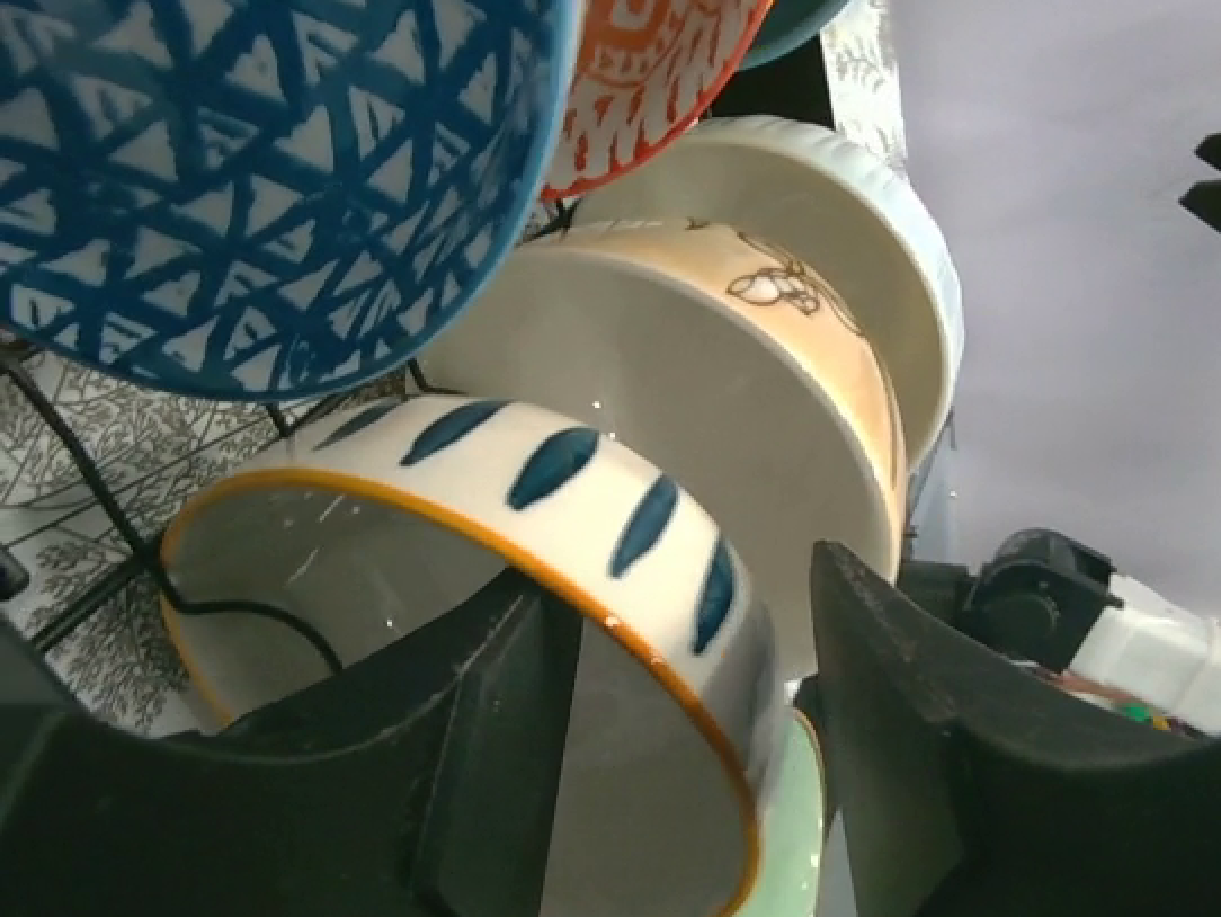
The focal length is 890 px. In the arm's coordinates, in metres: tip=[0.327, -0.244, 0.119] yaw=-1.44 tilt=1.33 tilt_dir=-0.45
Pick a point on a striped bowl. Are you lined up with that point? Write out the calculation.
Striped bowl: at (604, 492)
Spot straight below the gripper: (425, 548)
Offset right in the image ≈ -0.024 m (measured parallel to the ground, though from here the point appears right of the landing spot)
Offset up in the image ≈ 0.010 m
Image right, in the arm's axes = (cos(yaw), sin(yaw)) = (cos(-1.44), sin(-1.44)) = (0.130, -0.991)
Image up, in the arm's axes = (-sin(yaw), cos(yaw)) = (0.991, 0.130)
Move = offset right * image right + offset up * image up = -0.024 * (0.130, -0.991) + 0.010 * (0.991, 0.130) = (0.007, 0.025) m
Goal = tip + move = (0.327, -0.244) + (0.007, 0.025) = (0.334, -0.219) m
Distance to move = sqrt(0.007^2 + 0.025^2) = 0.026 m
Lined up (within 0.02 m)? 0.026 >= 0.02, so no
